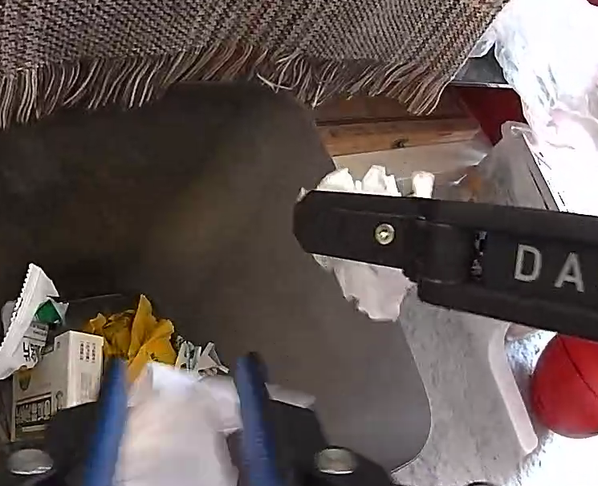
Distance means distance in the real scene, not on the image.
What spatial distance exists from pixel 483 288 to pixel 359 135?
46.1cm

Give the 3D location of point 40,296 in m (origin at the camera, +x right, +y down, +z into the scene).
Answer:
(-0.145, 0.031, 0.251)

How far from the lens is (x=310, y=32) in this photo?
0.209 m

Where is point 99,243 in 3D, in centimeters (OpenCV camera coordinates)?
(-12.7, 0.0, 29.9)

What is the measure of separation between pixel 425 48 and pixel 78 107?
7.25 inches

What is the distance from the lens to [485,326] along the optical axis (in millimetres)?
579

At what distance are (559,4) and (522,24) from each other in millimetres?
42

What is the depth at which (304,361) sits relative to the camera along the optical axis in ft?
0.875

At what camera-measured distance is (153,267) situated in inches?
13.14

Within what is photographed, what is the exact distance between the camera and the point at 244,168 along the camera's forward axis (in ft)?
0.870

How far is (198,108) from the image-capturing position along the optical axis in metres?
0.227

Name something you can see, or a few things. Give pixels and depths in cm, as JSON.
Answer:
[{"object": "plastic bag", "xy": [579, 82], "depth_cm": 33.5}, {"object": "small carton", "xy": [58, 386], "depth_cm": 25.9}, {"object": "dark grey bin", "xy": [186, 178], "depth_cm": 26.9}]

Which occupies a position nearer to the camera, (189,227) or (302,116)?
(302,116)

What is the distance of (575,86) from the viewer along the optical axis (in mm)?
339

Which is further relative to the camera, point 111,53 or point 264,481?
point 111,53

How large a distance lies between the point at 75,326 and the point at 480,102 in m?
0.590

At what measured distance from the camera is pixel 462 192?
667mm
